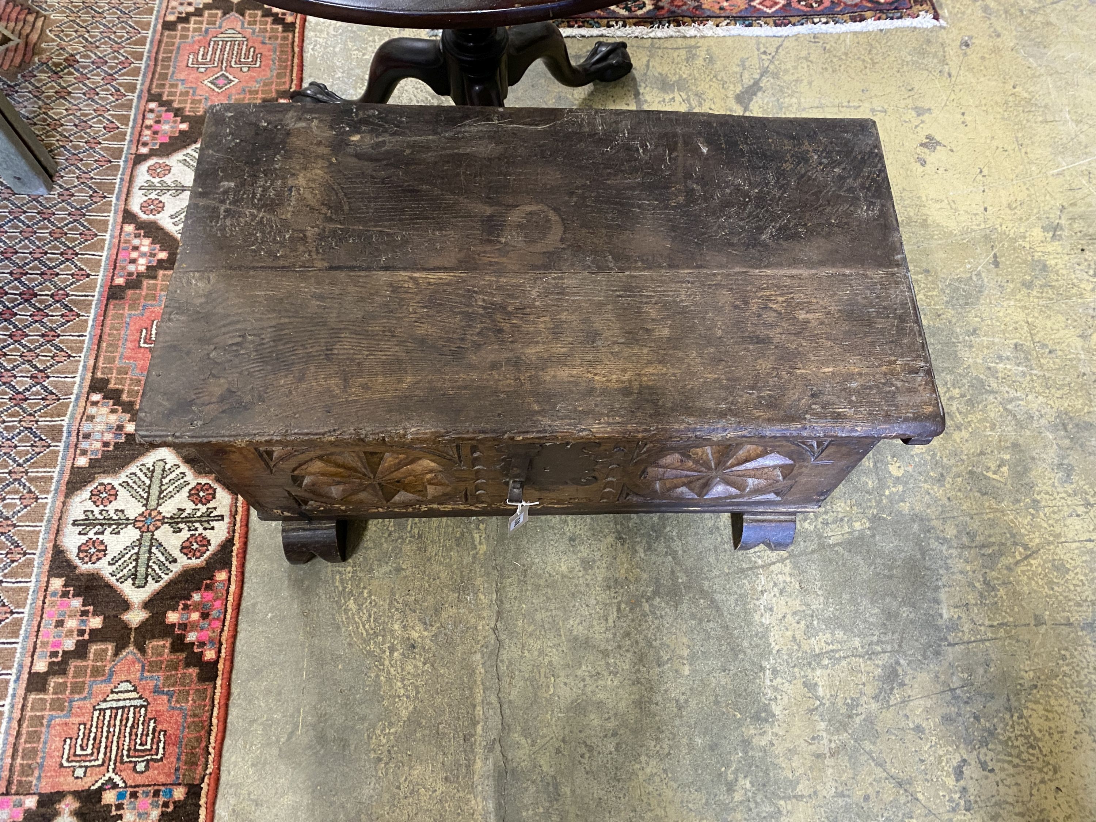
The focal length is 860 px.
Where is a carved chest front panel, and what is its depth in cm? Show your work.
Position in the image: (543, 483)
Edges: (225, 478), (871, 445)
Size in the image = sqrt((871 - 225)**2 + (478 - 445)**2) = 647 px
Physical size ~ 83.8 cm
Depth = focal length * physical size / size in the image = 860 * 83.8 / 647 = 111.4 cm
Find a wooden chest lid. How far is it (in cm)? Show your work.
Position in the image: (537, 280)
Edges: (175, 280), (910, 285)
Size in the image = sqrt((910 - 175)**2 + (285 - 280)**2) = 735 px
Physical size ~ 89.0 cm
Depth = focal length * physical size / size in the image = 860 * 89.0 / 735 = 104.1 cm
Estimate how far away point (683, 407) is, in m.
0.982
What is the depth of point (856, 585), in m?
1.318
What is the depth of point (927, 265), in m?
1.554
